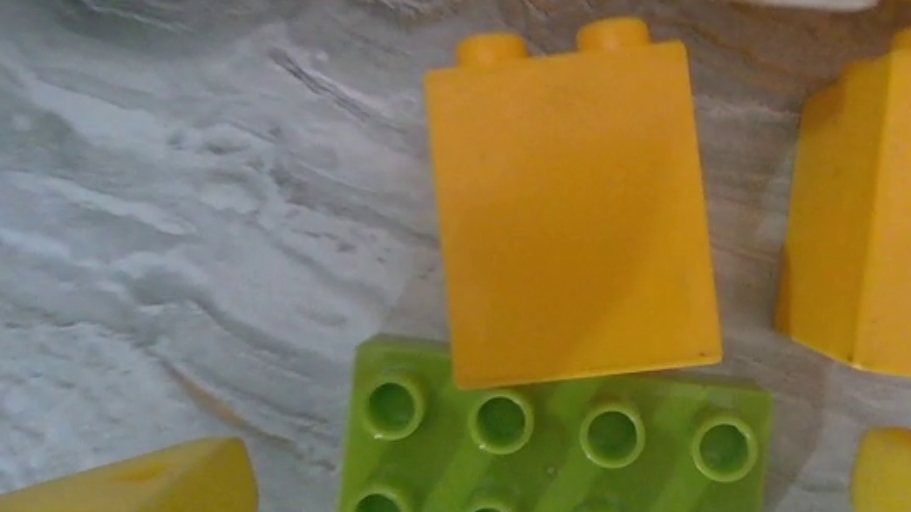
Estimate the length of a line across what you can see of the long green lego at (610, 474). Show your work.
Physical span ≈ 6.2 cm
Opposite edges: (345, 440), (761, 494)
Span in the image = √((761 - 345)² + (494 - 440)²) = 419 px
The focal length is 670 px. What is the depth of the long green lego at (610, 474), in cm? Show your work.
Depth = focal length × physical span / span in the image = 670 × 6.2 / 419 = 9.9 cm
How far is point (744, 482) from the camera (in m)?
0.097
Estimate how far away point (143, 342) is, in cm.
11.1
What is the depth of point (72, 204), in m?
0.112
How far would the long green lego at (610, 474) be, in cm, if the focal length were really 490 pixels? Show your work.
Depth = focal length × physical span / span in the image = 490 × 6.2 / 419 = 7.3 cm
